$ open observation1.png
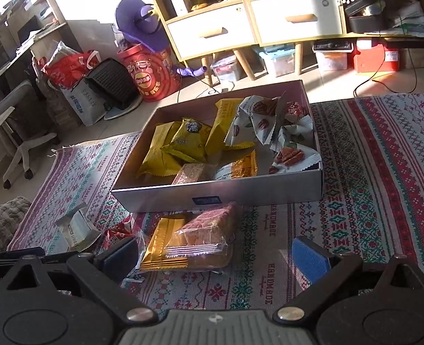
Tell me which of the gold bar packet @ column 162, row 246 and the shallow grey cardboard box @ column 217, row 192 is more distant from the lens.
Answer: the shallow grey cardboard box
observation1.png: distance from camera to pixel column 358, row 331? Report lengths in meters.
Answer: approximately 0.04 metres
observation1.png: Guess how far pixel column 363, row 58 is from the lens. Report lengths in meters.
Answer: approximately 0.91 metres
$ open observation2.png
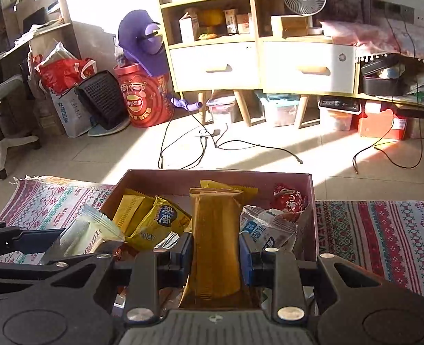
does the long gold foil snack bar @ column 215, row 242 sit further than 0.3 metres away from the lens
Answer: no
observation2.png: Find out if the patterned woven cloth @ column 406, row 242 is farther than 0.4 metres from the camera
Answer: no
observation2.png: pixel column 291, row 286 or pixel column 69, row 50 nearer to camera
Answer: pixel column 291, row 286
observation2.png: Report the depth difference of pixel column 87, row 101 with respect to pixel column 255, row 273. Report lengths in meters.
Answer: approximately 1.14 metres
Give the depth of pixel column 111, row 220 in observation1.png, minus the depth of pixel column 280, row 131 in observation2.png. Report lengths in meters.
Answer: -0.74 metres
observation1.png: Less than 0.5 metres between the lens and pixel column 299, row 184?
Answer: yes
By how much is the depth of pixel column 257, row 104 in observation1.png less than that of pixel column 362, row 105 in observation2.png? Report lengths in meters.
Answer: 0.63 metres
